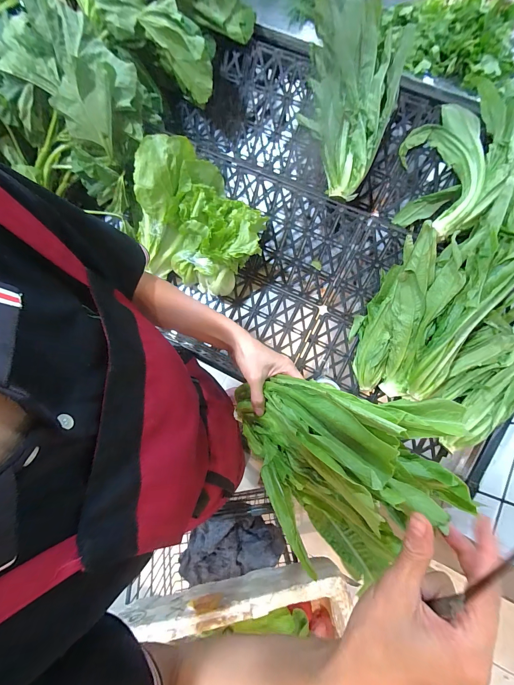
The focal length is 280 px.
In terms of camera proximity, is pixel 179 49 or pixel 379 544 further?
pixel 179 49

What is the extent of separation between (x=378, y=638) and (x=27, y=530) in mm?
231

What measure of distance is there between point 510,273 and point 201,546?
968 mm

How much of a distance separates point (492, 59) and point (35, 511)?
1101 millimetres

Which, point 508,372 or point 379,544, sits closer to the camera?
point 379,544

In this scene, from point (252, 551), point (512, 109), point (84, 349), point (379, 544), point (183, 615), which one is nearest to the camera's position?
point (84, 349)

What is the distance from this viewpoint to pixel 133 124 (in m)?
0.543

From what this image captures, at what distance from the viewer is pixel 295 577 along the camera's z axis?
1.595ft

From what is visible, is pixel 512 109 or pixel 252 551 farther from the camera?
pixel 252 551

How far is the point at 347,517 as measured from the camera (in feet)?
0.962

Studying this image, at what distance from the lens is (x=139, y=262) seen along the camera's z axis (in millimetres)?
370

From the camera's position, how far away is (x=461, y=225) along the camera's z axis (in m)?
0.490

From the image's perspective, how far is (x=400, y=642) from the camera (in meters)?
0.175

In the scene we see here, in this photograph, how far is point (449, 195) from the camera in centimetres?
54.0

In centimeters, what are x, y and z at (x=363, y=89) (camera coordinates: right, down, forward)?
(19.4, -45.5, 51.0)

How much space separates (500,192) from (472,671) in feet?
1.967

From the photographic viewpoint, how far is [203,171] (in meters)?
0.543

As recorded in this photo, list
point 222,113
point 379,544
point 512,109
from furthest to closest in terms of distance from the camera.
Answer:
point 222,113
point 512,109
point 379,544

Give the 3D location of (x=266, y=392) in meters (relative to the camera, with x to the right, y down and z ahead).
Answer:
(0.014, 0.066, 0.370)

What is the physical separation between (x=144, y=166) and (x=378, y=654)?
66.1cm

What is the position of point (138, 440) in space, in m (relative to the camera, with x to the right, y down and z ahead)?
(-0.101, 0.085, 0.243)

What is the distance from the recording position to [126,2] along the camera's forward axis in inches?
20.21

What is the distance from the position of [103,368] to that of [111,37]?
2.237 ft
